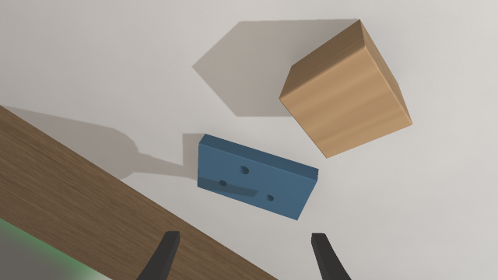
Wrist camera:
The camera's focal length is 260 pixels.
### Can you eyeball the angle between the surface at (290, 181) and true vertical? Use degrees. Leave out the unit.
90

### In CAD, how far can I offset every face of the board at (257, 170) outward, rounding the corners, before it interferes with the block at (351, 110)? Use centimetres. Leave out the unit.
4

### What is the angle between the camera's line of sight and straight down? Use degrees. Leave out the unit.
41

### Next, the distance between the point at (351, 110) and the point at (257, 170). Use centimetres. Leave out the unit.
7

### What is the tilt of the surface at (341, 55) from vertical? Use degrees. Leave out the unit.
1

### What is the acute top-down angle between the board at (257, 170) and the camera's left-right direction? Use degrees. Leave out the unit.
9

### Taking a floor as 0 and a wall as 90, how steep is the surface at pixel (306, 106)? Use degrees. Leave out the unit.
0

